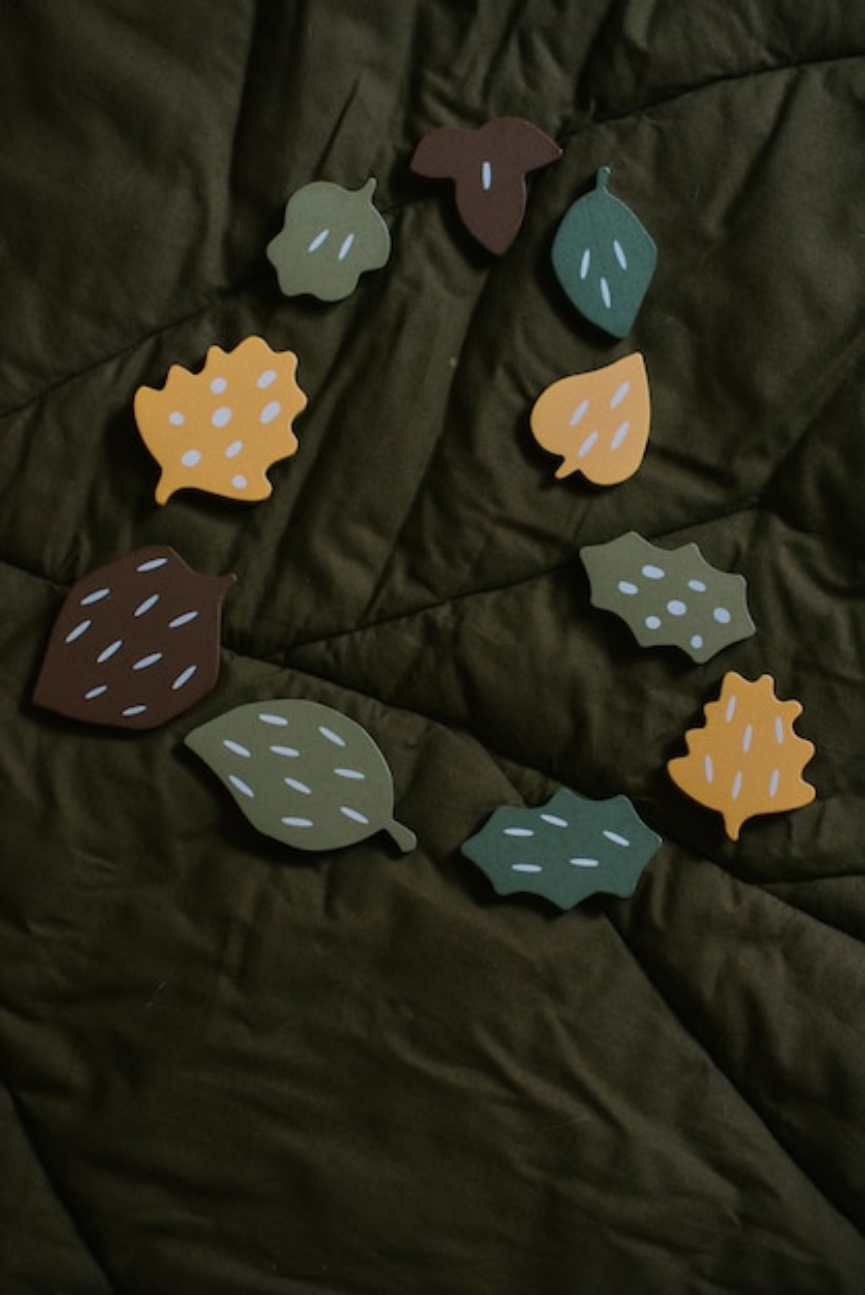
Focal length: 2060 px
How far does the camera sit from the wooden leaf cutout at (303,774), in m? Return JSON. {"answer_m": 0.692}
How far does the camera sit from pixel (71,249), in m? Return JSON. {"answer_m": 0.704}
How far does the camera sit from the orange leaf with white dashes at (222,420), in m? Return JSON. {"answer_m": 0.699}
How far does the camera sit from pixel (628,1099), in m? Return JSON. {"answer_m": 0.692}
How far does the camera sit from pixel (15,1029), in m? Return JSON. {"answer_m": 0.676}
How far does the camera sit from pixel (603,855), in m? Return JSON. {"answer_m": 0.694}
